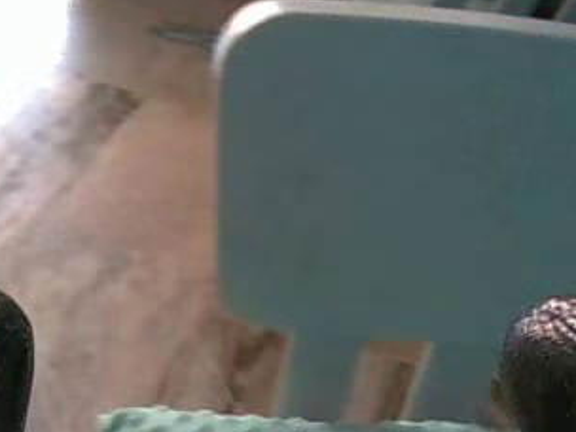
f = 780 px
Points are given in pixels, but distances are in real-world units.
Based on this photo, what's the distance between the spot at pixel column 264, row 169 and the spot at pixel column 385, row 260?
10cm

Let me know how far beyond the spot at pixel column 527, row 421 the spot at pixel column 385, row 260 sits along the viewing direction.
36cm

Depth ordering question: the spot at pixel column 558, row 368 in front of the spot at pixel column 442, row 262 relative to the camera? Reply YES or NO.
YES

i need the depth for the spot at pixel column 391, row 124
42cm

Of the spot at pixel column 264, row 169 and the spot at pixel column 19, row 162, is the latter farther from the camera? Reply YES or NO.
YES

